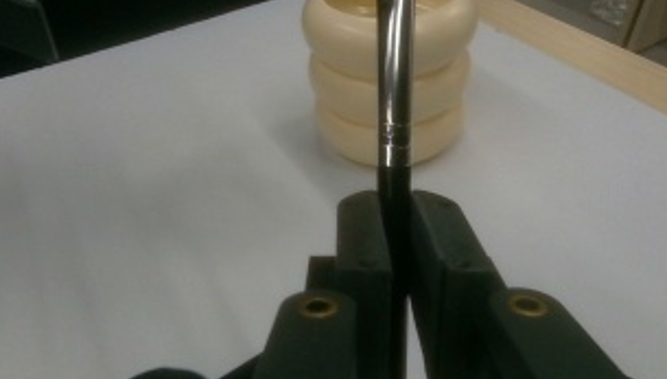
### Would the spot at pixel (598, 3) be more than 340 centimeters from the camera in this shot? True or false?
False.

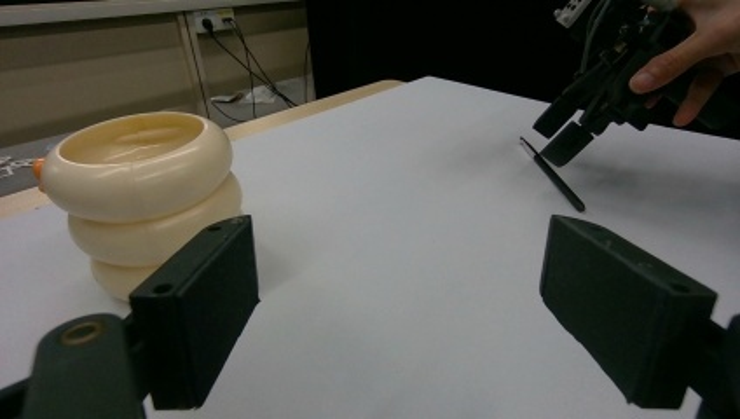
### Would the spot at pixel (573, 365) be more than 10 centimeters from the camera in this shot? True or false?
True.

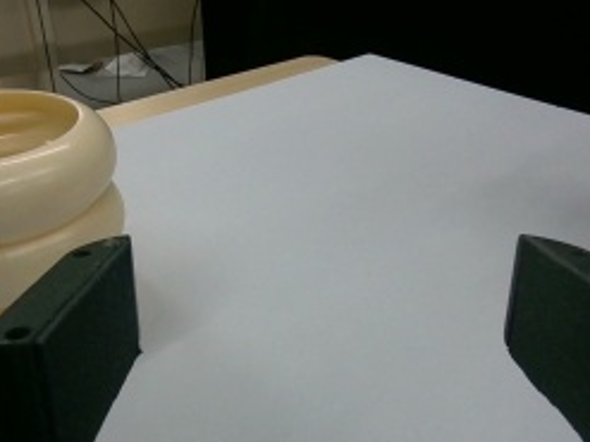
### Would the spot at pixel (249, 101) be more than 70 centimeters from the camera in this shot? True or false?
False.

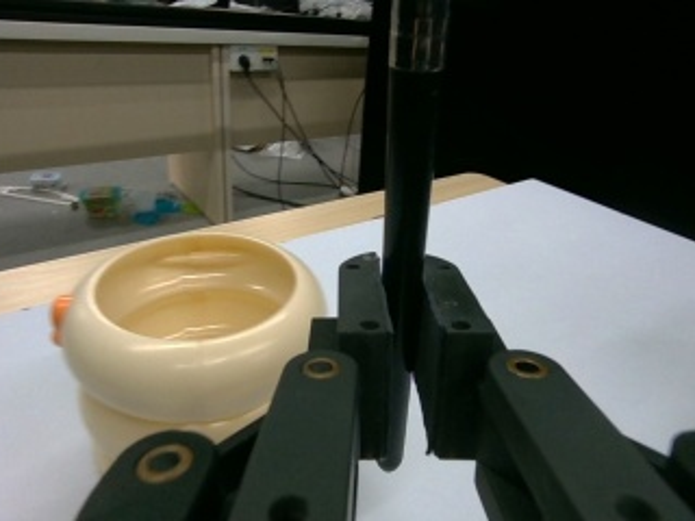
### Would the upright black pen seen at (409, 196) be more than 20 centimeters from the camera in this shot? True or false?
False.

